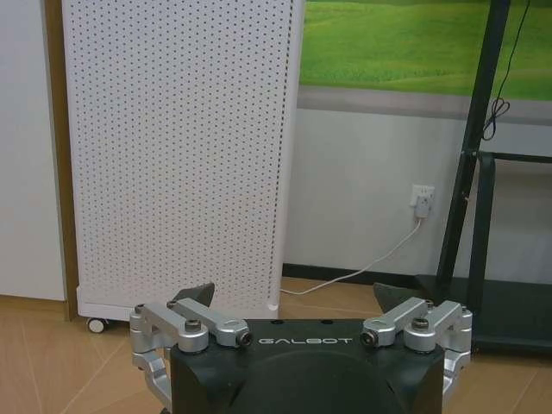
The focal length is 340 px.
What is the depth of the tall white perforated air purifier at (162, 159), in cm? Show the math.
True span ≈ 54.5 cm
Opposite edges: (72, 159), (291, 159)
Apparent span = 291 − 72 = 219 px
Distance from the camera = focal length × true span / apparent span = 340 × 54.5 / 219 = 84.6 cm
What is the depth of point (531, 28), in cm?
117.1
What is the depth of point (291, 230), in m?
1.394
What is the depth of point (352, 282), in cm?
143.0
